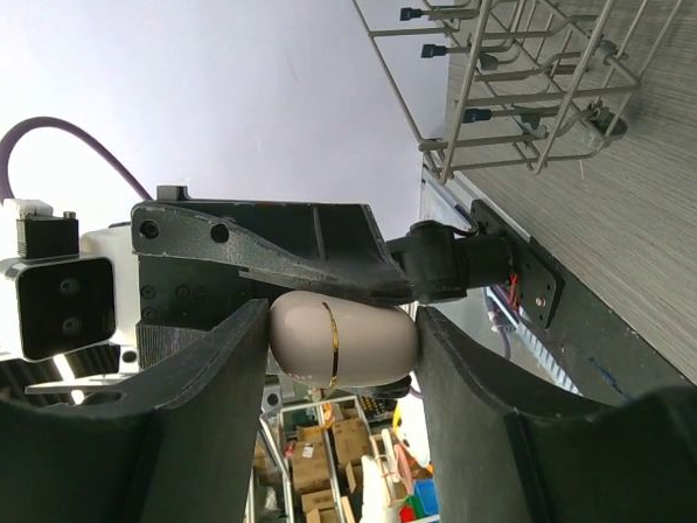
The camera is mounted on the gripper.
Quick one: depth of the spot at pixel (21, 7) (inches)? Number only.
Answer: 22.2
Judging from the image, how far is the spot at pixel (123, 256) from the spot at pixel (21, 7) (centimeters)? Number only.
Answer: 55.6
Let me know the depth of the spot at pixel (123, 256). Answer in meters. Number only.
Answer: 0.220
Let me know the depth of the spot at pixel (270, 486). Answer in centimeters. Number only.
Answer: 389.5
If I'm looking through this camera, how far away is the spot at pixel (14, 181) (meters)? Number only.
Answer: 0.676
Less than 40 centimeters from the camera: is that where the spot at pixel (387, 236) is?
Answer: no
